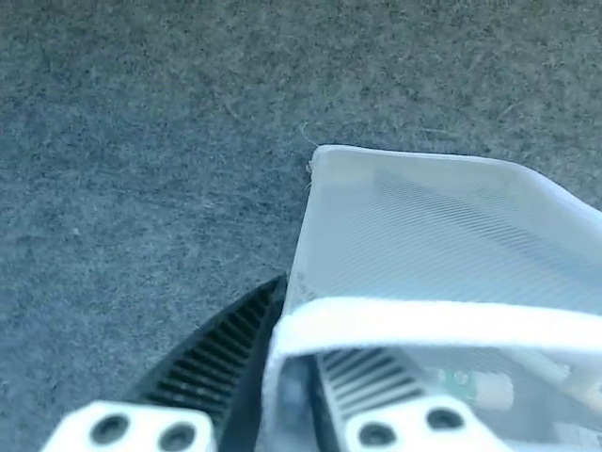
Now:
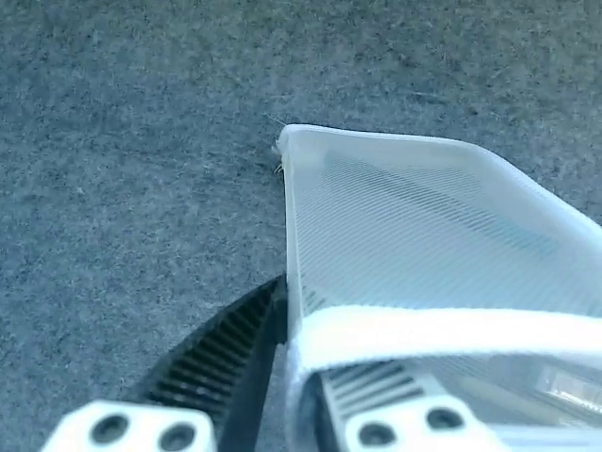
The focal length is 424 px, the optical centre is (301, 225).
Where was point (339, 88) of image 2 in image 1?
[345, 124]
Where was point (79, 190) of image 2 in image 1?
[75, 231]
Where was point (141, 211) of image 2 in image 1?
[139, 253]
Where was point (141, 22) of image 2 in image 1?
[140, 57]
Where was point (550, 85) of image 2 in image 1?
[566, 120]
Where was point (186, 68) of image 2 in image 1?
[187, 104]
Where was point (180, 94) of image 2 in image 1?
[180, 131]
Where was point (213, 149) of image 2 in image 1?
[215, 188]
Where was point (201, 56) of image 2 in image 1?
[202, 93]
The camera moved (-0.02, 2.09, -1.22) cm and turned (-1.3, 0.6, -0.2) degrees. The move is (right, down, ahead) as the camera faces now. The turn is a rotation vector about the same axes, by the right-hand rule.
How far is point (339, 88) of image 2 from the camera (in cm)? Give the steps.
Match in image 1: (345, 124)
Lens distortion: small
Without the rotation = (345, 124) rotated by (1.3, -0.6, 0.2) degrees = (341, 114)
Disparity in y = 114 - 88 = 26 px
Pixels from centre = 114 - 225 = -111 px
Depth = (focal length * move down - pixels from centre * move ahead) / disparity = (424 * 2.09 - (-111) * (-1.22)) / 26 = (886.16 - 135.42) / 26 = 750.74 / 26 = 28.9 cm
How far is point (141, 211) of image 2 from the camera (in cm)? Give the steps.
Match in image 1: (139, 253)
Lens distortion: small
Without the rotation = (139, 253) rotated by (1.3, -0.6, 0.2) degrees = (134, 243)
Disparity in y = 243 - 211 = 32 px
Pixels from centre = 243 - 225 = 18 px
Depth = (focal length * move down - pixels from centre * move ahead) / disparity = (424 * 2.09 - 18 * (-1.22)) / 32 = (886.16 - (-21.96)) / 32 = 908.12 / 32 = 28.4 cm
